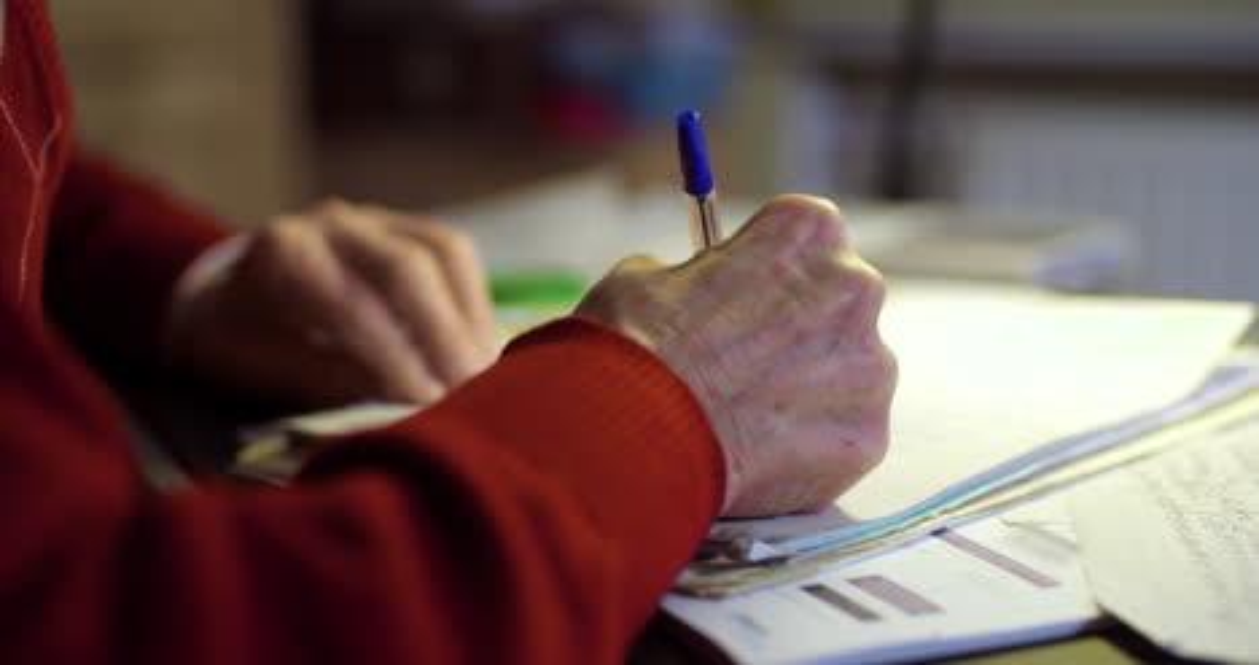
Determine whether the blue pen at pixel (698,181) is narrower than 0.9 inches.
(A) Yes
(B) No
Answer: (A)
